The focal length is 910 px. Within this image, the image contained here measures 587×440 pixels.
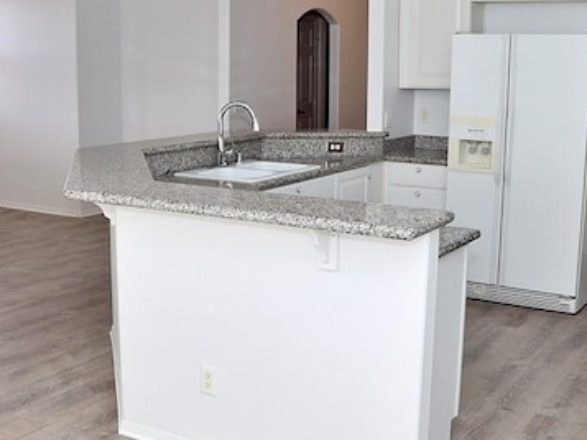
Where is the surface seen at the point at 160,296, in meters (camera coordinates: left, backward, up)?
(0.50, -3.36, -0.28)

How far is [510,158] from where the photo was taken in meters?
5.45

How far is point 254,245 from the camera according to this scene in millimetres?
3108

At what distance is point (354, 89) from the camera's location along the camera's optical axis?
9.21m

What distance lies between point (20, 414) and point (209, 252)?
1229 millimetres

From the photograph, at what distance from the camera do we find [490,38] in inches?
211

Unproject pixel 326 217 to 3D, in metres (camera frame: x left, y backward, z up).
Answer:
(-0.10, -2.80, 0.01)

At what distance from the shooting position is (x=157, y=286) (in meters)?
3.36

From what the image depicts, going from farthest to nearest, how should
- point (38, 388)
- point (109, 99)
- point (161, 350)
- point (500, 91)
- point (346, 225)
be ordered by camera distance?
point (109, 99), point (500, 91), point (38, 388), point (161, 350), point (346, 225)

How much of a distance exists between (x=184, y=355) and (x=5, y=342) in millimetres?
1745

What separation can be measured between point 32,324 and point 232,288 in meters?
2.24

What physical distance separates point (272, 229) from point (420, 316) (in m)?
0.57

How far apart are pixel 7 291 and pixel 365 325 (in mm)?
3457

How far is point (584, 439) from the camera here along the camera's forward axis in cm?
367

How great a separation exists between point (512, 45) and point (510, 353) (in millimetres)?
1807

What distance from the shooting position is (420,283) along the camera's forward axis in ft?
9.28

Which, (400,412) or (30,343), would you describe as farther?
(30,343)

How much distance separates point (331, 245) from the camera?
295 centimetres

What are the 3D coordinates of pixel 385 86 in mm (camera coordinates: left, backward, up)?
(-601, -5978, 879)

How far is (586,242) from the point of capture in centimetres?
549

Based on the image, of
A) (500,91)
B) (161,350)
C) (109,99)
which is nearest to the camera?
(161,350)

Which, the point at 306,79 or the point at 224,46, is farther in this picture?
the point at 306,79
